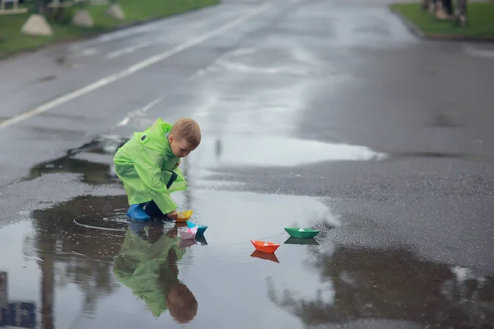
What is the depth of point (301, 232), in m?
6.395
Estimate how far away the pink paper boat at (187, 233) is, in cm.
626.2
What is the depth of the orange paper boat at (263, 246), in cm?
599.6
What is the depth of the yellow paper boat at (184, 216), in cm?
682.0
